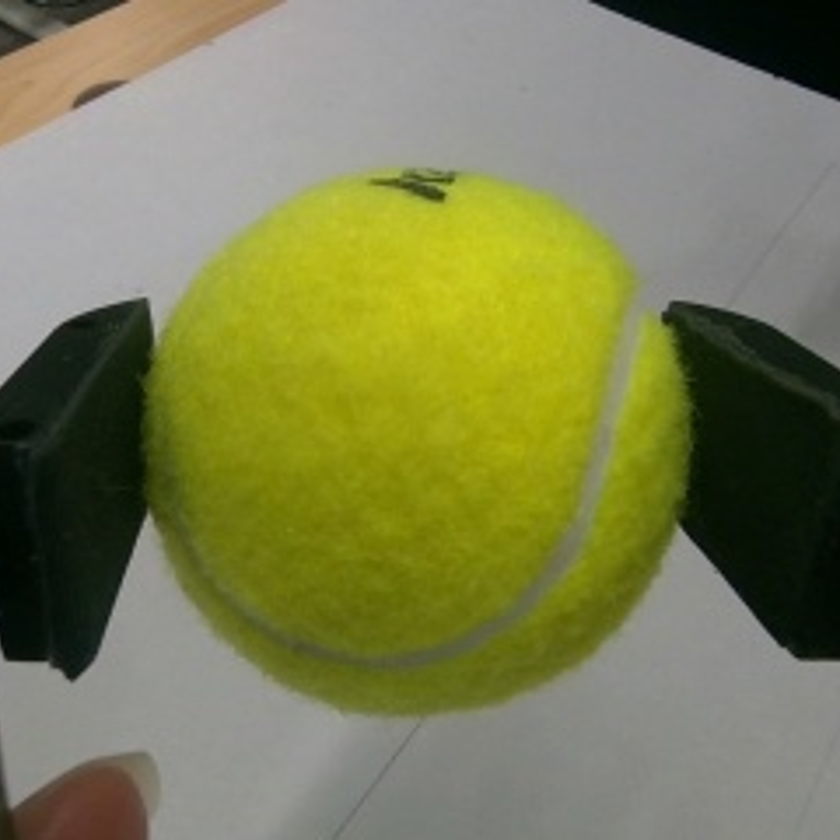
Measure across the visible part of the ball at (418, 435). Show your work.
True size ≈ 5.1 cm
Edge pixels: (418, 173), (418, 712)
Size in pixels = 712 - 173 = 539 px
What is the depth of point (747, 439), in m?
0.086
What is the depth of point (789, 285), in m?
0.328
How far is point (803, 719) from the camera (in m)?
0.216
